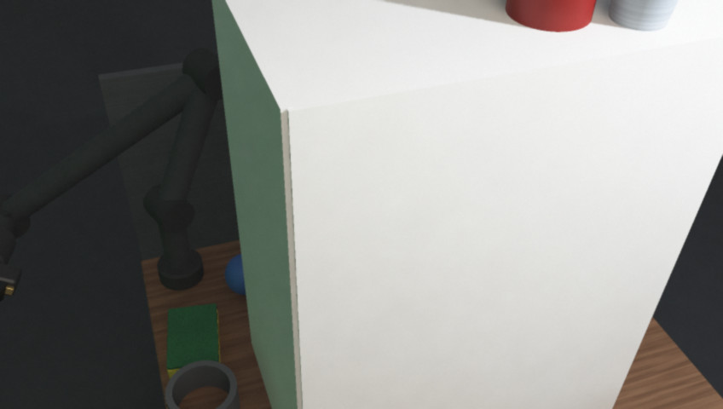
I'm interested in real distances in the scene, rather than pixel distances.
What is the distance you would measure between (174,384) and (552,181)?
58.4cm

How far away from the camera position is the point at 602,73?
0.59 meters

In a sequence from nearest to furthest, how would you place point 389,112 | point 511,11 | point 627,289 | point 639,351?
point 389,112, point 511,11, point 627,289, point 639,351

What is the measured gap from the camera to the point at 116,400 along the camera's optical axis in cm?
171.9

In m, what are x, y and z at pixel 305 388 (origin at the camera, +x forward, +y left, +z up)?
(0.719, 0.056, -0.184)

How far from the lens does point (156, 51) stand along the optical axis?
3.02 meters

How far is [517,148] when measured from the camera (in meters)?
0.61

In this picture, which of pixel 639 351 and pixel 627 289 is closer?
pixel 627 289

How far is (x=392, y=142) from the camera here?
0.56 meters

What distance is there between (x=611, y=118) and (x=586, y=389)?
449mm

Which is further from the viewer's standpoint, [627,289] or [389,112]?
[627,289]

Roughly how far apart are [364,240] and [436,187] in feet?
0.25

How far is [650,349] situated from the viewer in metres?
1.08

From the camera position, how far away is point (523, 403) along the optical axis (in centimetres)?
89.9

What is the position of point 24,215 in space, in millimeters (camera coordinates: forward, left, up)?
(1153, 542, -17)

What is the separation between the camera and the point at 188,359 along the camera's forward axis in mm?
1010

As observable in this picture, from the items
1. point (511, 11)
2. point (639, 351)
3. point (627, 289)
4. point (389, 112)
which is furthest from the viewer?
point (639, 351)

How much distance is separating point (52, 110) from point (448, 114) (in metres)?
2.45

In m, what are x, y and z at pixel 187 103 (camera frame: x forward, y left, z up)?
(1.005, 0.243, 0.141)

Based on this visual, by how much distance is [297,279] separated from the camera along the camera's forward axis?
24.27 inches

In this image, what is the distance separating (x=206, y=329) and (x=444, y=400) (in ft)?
1.29

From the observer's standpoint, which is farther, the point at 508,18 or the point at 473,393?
the point at 473,393

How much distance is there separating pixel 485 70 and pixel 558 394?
0.53 metres
